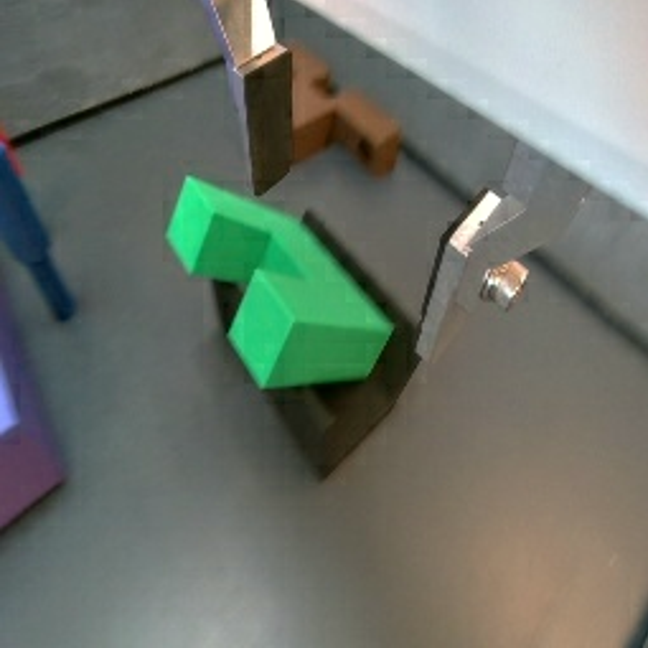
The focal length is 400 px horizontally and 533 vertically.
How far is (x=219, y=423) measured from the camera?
25.1 centimetres

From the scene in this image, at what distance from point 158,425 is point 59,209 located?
0.673 ft

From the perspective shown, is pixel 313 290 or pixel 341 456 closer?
pixel 313 290

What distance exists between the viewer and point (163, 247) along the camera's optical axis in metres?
0.326

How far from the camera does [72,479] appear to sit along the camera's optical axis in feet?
0.752

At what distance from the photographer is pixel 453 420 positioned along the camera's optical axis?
25.8 centimetres

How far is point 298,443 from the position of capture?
0.242m

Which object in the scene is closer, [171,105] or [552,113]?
[552,113]

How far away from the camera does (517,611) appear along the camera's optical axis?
0.204 m

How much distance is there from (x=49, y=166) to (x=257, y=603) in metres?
0.364

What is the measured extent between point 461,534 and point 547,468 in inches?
2.66

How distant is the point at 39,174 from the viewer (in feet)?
1.216

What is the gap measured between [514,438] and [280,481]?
14.8 centimetres

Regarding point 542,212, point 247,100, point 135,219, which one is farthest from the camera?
point 135,219

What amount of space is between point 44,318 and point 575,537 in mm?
365

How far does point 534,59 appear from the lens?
0.203 feet

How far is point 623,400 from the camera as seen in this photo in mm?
270

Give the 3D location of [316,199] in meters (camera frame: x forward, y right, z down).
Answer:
(0.365, -0.007, -0.085)

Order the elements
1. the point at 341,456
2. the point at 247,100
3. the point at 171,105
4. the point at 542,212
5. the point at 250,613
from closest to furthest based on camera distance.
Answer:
the point at 542,212 < the point at 247,100 < the point at 250,613 < the point at 341,456 < the point at 171,105

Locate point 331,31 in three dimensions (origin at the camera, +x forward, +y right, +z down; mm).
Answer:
(463, 9, -256)

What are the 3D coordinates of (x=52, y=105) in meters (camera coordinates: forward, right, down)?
(0.398, -0.278, -0.168)

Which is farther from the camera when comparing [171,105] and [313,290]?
[171,105]
